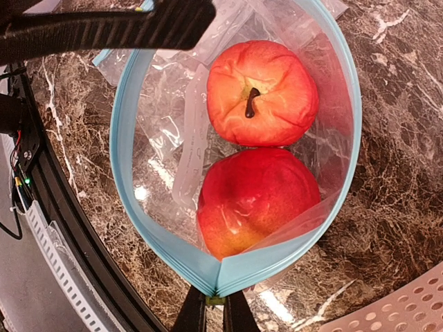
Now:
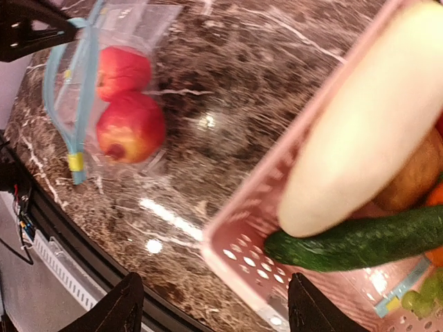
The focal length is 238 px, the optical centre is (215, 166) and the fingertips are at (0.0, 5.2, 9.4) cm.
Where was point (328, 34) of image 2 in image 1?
out of view
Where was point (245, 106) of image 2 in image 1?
[386, 205]
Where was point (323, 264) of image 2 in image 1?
out of view
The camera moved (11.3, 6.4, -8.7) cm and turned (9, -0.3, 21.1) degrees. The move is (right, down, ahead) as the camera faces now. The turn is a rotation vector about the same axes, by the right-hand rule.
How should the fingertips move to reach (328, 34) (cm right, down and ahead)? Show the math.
Same point in image 1: out of view, so can't triangulate
Estimated depth: about 21.3 cm
Right of the camera: about 12.5 cm
Down from the camera: about -14.5 cm
Offset = (right, down, depth) - fingertips = (12.5, -14.5, 21.3) - (0.0, 5.2, 9.4) = (12.5, -19.7, 11.9) cm
Between the fingers? no
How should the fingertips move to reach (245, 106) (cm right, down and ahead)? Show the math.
Same point in image 1: (386, 205)
Lens distortion: too large to triangulate
Estimated depth: about 23.8 cm
Right of the camera = (x - centre x) * depth / focal length = (245 - 215) * 23.8 / 238 = 3.0 cm
Down from the camera = (y - centre y) * depth / focal length = (106 - 166) * 23.8 / 238 = -6.0 cm
Offset = (right, down, depth) - fingertips = (3.0, -6.0, 23.8) - (0.0, 5.2, 9.4) = (3.0, -11.2, 14.4) cm
Between the fingers? no
